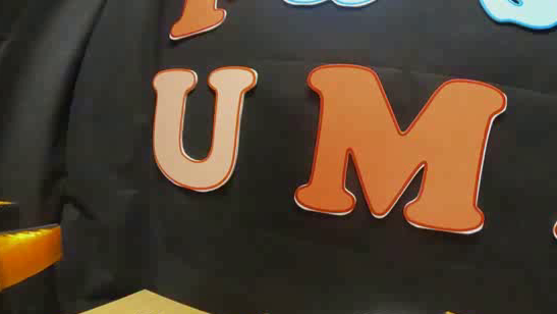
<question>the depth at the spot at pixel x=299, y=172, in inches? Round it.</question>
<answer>About 24in.</answer>
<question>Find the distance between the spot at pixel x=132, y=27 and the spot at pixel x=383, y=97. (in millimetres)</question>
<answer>About 706mm.</answer>
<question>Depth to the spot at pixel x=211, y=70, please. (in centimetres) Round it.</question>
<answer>About 67cm.</answer>
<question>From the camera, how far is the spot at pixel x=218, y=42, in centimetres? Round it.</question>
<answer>About 67cm.</answer>
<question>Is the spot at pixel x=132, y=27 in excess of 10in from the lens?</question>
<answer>Yes.</answer>
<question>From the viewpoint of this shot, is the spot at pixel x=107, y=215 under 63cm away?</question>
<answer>No.</answer>
